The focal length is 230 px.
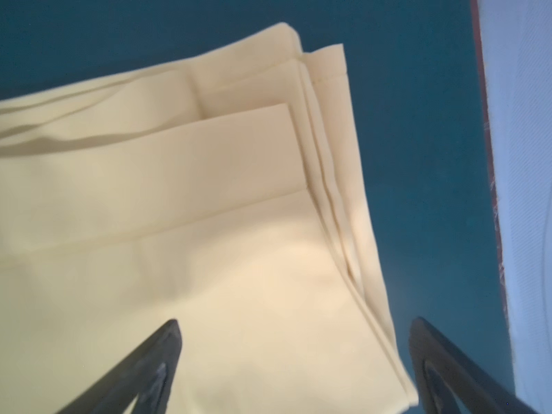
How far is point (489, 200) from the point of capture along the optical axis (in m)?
0.16

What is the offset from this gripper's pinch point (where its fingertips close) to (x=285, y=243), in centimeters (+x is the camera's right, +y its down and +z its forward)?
(0.0, -2.9, 3.8)

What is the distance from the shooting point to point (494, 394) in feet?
0.17

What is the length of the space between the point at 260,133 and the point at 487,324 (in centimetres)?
22.4

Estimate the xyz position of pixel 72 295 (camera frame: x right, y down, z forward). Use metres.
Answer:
(-0.095, 0.039, 0.118)

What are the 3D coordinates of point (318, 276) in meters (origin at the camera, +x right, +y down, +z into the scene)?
(0.027, 0.039, 0.140)

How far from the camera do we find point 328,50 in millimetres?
130

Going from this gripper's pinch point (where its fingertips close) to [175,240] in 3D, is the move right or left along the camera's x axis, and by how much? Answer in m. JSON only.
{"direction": "left", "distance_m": 0.057}

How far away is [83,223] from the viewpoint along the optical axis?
0.11m

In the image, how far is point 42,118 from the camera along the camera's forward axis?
108mm

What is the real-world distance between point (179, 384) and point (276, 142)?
133 millimetres

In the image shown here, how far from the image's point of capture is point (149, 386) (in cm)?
8.7

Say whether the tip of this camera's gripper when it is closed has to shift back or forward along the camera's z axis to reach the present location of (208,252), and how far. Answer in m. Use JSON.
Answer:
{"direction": "forward", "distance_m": 0.029}

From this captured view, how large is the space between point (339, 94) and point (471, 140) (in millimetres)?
105

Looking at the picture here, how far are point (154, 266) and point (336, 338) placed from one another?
0.377 feet

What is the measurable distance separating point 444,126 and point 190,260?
0.18 m

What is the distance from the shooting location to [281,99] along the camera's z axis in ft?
0.41

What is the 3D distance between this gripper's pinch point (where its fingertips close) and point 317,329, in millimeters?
58

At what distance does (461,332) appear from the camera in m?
0.17

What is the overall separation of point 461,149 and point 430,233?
0.195 ft

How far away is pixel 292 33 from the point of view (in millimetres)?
123

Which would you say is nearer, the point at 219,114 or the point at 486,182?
the point at 219,114

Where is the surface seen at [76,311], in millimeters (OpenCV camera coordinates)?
(-94, 46, 119)

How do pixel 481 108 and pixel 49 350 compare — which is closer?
pixel 49 350

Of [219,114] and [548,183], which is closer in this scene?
[219,114]
